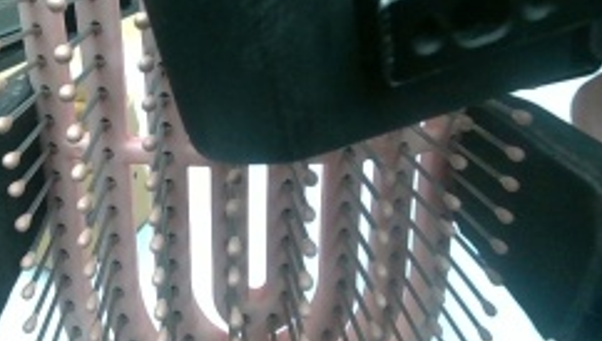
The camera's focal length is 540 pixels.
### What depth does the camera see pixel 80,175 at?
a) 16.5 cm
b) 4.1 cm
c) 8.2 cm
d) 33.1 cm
c) 8.2 cm

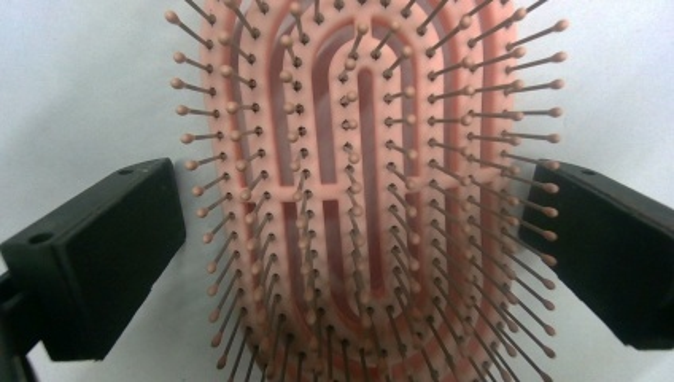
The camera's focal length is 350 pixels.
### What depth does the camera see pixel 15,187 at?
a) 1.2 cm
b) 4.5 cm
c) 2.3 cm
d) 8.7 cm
d) 8.7 cm

